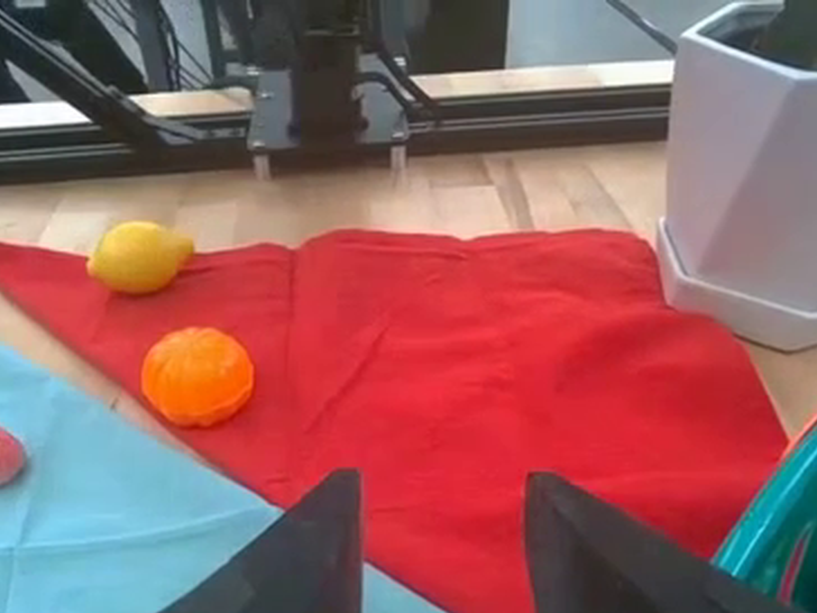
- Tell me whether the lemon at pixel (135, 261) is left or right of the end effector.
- Left
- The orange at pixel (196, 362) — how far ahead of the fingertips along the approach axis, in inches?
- 9.3 in
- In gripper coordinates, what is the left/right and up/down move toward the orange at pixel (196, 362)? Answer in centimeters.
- 9.4 cm left; 5.0 cm down
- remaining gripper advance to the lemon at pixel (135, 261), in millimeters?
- 331 mm
